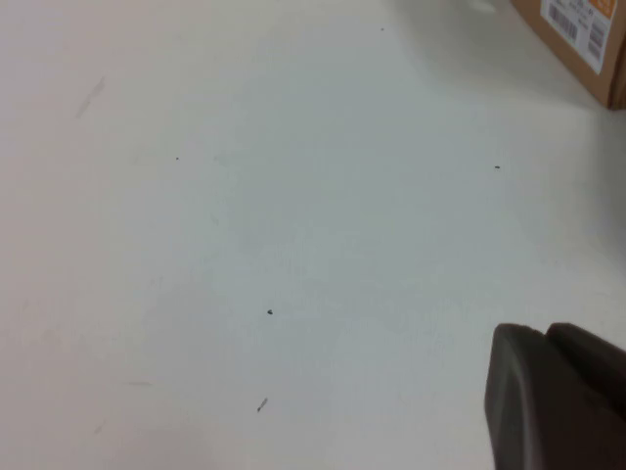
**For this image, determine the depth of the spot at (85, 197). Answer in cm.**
35.9 cm

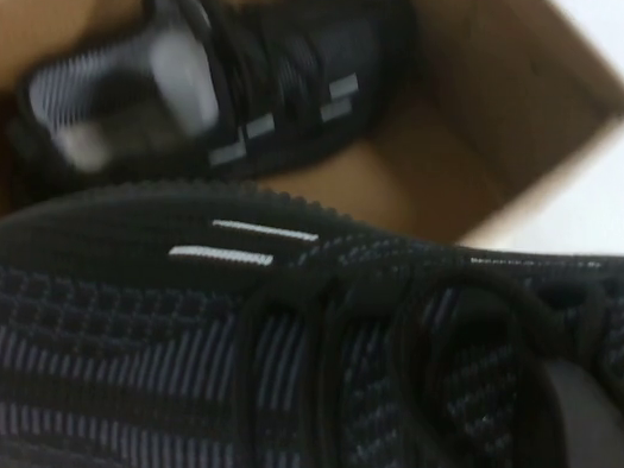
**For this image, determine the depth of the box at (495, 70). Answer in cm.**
38.6 cm

